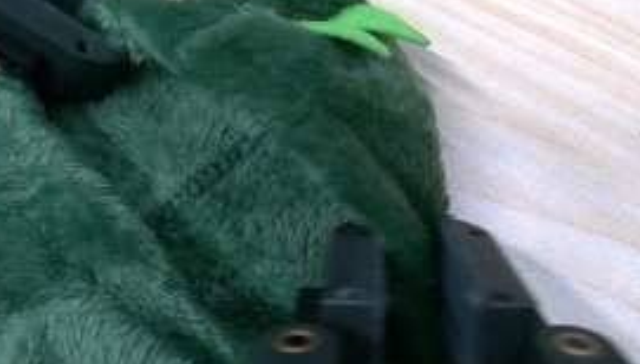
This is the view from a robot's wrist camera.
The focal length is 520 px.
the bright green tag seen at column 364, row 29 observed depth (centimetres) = 11.0
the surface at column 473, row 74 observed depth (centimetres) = 14.5
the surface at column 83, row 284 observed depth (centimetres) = 9.5
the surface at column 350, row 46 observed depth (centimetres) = 10.7
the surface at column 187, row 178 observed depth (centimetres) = 11.3
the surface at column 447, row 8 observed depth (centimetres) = 15.8
